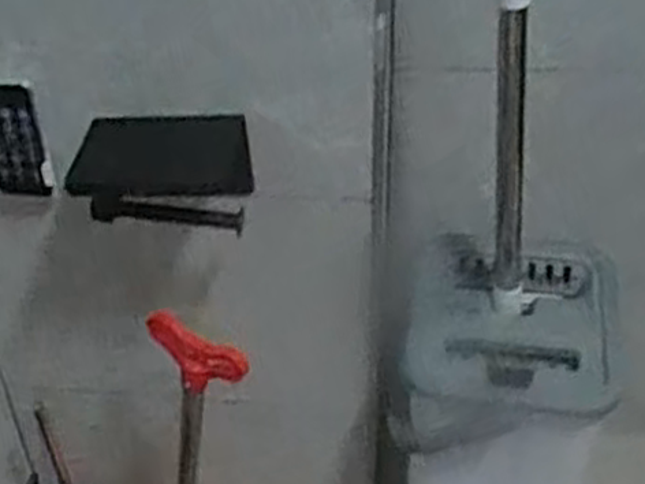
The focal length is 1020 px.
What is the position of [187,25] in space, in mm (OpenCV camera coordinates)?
(-113, -179, 844)

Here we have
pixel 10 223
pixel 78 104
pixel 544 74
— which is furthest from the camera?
pixel 544 74

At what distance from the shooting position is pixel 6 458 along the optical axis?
1.039 metres

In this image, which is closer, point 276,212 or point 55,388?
point 276,212

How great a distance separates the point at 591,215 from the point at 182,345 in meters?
0.488

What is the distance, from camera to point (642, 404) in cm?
127.3

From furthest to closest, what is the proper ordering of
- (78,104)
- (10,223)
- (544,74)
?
(544,74) → (10,223) → (78,104)

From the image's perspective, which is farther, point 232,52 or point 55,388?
point 55,388

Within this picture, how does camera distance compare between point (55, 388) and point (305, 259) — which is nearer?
point (305, 259)

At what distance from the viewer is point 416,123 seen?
42.37 inches

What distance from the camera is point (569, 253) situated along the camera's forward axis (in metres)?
1.100

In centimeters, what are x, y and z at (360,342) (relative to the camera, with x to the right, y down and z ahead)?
(3.7, 10.7, 109.0)

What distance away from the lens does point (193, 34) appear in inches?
33.63

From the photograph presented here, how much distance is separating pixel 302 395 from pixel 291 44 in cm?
41.1

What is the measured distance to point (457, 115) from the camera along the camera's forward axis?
1.100m

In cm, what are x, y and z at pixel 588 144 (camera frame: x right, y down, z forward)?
(27.4, -10.2, 111.1)

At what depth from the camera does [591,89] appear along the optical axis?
1.079 m

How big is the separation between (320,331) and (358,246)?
0.119 m

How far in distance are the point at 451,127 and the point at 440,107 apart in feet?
0.101

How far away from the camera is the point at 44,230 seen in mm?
967

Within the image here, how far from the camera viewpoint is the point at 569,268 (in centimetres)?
109.0

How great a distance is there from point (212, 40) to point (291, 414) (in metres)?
0.457

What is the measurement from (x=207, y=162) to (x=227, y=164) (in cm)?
1.8
